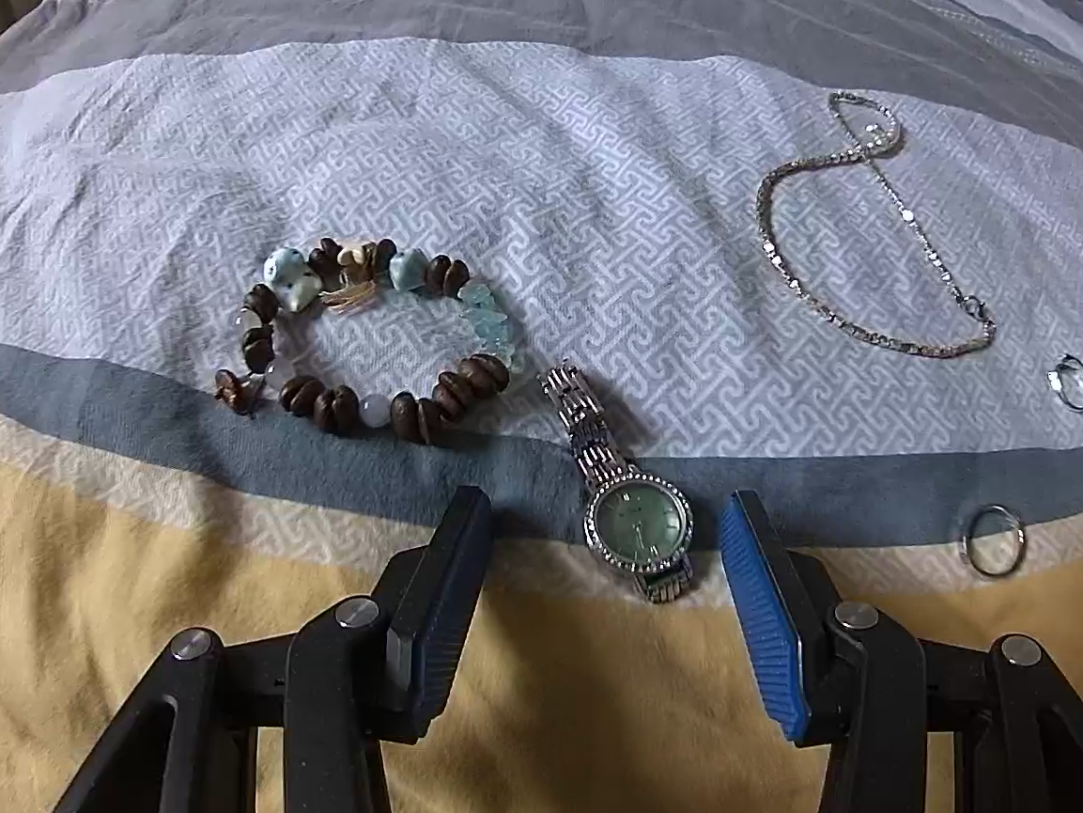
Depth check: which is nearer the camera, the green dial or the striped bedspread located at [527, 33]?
the green dial

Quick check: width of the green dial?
0.7 inches

